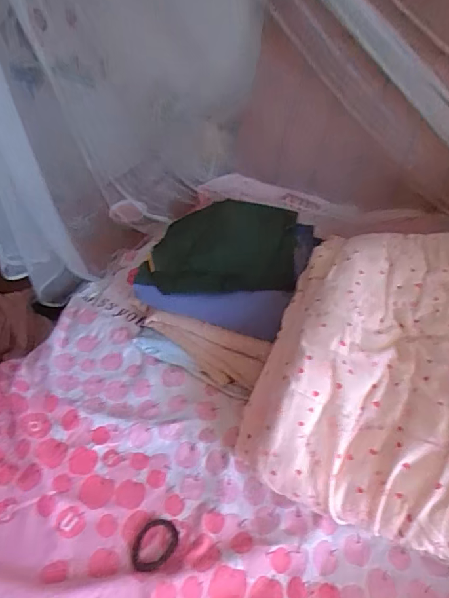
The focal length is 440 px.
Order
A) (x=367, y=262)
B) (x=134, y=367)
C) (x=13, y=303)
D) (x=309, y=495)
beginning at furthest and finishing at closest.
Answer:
(x=13, y=303) > (x=134, y=367) > (x=367, y=262) > (x=309, y=495)

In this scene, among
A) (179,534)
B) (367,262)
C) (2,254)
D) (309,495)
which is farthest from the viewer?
(2,254)

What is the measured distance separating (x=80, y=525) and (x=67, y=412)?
0.178m

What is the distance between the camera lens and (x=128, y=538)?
571mm

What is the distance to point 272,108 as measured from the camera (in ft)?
3.458

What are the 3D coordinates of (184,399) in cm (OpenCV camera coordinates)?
(-6.6, 16.6, 72.3)

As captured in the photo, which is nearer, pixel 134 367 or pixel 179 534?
pixel 179 534

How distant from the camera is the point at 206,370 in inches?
29.06

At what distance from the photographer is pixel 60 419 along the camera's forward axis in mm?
693

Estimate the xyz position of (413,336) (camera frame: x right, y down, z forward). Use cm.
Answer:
(24.7, 4.9, 57.3)

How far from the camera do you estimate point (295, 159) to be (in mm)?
1223

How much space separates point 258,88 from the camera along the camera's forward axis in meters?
1.012

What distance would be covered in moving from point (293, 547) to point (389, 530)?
13.9cm

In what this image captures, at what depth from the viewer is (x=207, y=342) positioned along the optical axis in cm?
73.5

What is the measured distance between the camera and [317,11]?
65.5 cm

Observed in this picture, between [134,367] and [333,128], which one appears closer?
[134,367]

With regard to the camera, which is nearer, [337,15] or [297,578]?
[297,578]

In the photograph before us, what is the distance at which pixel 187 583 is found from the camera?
1.729 ft

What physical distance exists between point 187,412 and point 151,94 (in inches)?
33.54

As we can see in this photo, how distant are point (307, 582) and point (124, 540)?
0.237m

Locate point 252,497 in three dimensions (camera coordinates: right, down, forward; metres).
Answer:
(0.039, 0.278, 0.611)

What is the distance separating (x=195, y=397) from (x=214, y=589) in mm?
277

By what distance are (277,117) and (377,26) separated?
36.5cm
